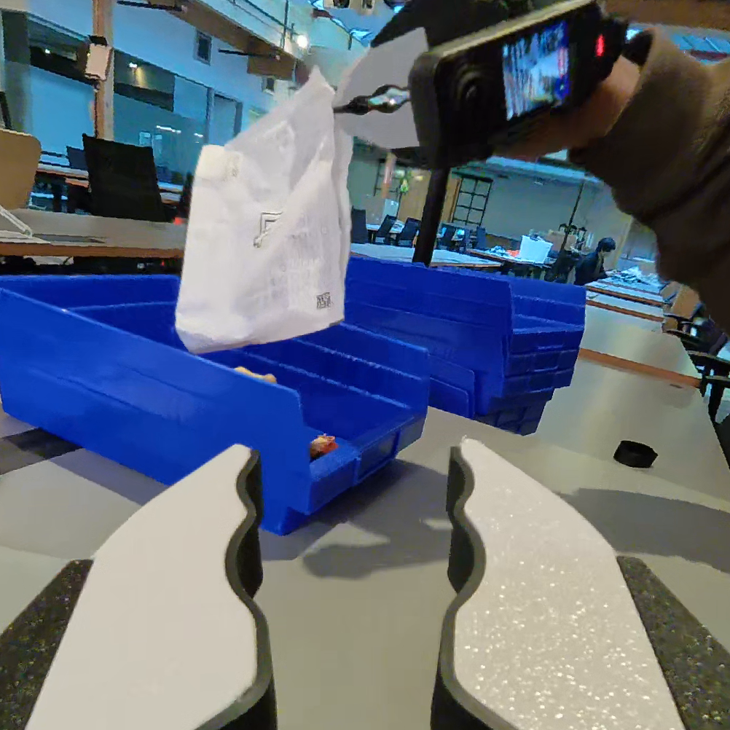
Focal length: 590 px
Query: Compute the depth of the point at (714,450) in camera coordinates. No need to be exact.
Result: 1.08 metres
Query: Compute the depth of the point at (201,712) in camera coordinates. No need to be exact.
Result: 0.06 metres
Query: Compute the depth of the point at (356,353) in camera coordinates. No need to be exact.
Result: 0.55 metres
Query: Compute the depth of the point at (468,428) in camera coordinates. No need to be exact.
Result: 0.66 metres
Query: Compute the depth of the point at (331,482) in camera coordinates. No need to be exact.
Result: 0.37 metres
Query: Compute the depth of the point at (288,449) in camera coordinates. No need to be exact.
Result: 0.35 metres
